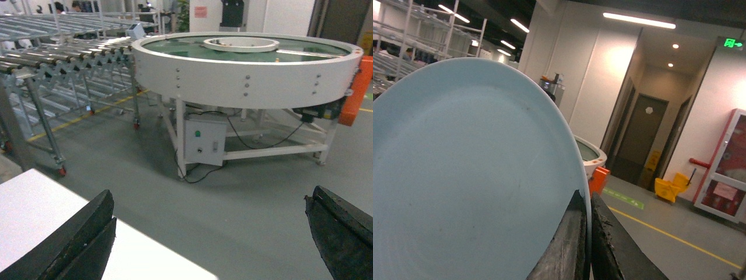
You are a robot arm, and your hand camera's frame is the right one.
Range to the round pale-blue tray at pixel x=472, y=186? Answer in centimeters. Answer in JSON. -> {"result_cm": 13.5}
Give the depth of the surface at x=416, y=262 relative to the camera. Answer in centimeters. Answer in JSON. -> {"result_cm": 13.0}
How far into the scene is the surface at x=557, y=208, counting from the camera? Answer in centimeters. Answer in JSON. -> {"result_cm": 10.3}
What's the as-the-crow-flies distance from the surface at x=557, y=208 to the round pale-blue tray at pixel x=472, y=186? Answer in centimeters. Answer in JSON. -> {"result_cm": 5.9}
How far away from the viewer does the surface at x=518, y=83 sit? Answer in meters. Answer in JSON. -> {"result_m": 0.126}
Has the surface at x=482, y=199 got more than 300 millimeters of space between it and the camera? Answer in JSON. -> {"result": false}
